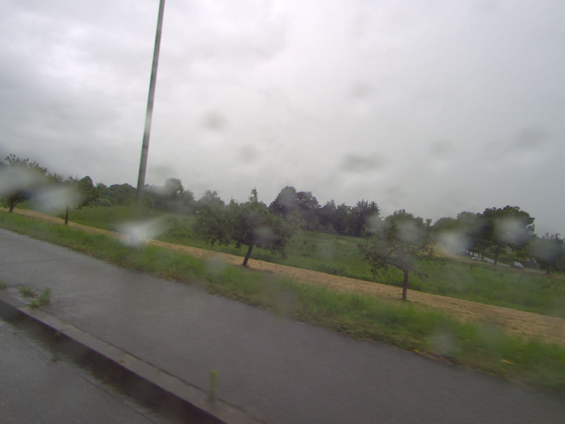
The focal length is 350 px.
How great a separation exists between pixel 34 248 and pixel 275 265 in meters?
23.0

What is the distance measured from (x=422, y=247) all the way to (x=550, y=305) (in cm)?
1475

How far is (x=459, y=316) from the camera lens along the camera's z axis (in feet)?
48.2

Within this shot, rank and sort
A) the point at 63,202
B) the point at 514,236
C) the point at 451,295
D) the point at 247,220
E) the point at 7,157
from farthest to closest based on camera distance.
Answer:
the point at 514,236 > the point at 7,157 > the point at 63,202 > the point at 451,295 > the point at 247,220

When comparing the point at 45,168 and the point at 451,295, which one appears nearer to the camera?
the point at 451,295

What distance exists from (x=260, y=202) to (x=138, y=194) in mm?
15645

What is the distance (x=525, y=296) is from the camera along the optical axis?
25342 millimetres

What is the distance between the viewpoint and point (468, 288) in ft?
91.7

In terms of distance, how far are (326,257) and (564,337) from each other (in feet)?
84.0

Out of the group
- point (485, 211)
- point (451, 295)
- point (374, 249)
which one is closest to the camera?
point (374, 249)

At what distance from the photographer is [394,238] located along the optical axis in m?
17.3

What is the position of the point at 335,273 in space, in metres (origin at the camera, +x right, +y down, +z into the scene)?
(4.75, 5.24, 30.50)

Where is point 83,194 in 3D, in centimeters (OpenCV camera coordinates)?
(-1908, -155, 3422)

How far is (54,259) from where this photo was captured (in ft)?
22.4

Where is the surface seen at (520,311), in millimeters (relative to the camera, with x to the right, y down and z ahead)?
(15591, 6266, 22054)

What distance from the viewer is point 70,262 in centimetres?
664

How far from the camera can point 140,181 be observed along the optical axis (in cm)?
735

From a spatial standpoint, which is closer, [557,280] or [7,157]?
[7,157]

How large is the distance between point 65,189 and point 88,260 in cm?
3187

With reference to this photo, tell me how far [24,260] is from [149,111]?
3582mm

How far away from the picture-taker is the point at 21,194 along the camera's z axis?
38.9m

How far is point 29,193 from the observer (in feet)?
126

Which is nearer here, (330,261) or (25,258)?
(25,258)
